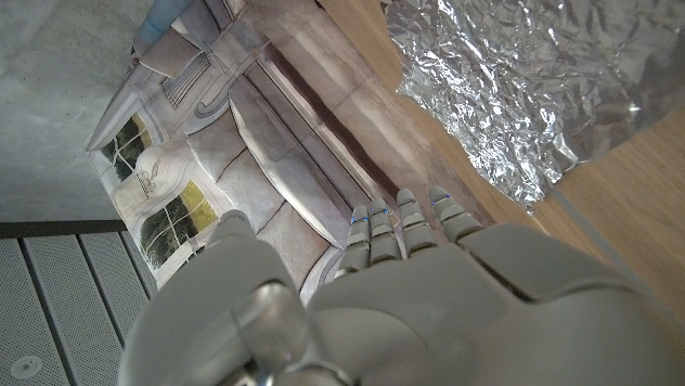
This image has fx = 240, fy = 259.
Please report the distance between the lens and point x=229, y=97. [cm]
approx. 74.7cm
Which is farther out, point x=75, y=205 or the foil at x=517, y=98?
point x=75, y=205
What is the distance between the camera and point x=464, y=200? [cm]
approx. 56.1cm
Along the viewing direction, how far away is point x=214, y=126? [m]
approx. 0.747m
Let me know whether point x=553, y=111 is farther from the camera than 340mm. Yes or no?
no
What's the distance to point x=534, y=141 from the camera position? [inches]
approx. 10.1in
